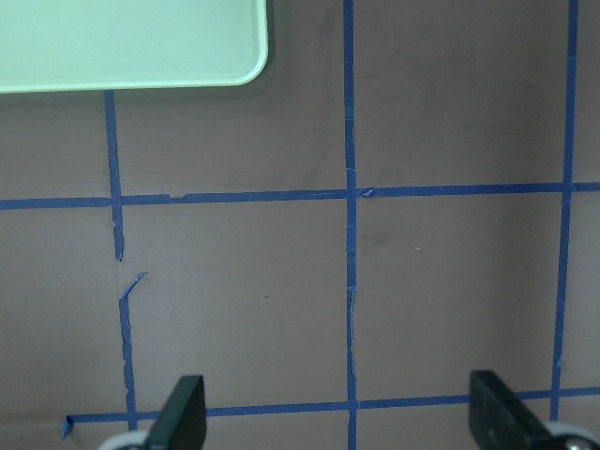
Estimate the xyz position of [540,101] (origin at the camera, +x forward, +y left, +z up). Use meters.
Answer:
(0.459, -0.253, 0.132)

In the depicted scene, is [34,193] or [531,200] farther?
[531,200]

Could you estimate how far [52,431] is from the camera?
18.68 inches

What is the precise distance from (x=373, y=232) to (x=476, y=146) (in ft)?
0.466

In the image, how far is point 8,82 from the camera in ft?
1.398

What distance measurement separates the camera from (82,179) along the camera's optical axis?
44.3cm

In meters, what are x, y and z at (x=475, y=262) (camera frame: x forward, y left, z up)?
(0.478, -0.191, -0.040)

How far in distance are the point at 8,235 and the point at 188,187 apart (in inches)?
7.53

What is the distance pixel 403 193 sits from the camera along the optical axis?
1.521 ft

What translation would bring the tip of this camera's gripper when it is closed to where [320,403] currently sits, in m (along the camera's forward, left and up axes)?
(0.328, -0.009, -0.141)

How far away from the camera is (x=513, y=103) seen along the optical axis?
0.457m

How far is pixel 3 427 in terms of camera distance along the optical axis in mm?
471

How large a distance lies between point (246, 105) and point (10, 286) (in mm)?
309

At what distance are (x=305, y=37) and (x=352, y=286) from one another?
26.2 cm

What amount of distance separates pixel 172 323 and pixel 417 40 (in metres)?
0.391

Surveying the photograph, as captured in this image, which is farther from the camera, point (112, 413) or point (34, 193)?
point (112, 413)

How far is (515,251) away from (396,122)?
195mm

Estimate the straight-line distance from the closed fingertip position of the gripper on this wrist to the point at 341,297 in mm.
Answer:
316

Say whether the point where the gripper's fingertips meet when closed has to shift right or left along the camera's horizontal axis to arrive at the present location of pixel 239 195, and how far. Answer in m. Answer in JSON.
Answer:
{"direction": "left", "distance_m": 0.077}

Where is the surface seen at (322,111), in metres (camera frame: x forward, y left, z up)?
(0.448, -0.021, 0.119)

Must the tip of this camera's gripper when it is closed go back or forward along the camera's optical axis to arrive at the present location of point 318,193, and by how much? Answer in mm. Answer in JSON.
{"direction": "forward", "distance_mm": 298}

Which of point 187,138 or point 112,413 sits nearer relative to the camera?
point 187,138

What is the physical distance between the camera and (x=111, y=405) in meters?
0.475

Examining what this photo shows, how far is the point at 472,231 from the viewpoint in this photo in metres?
0.473

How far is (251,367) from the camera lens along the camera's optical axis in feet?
1.570
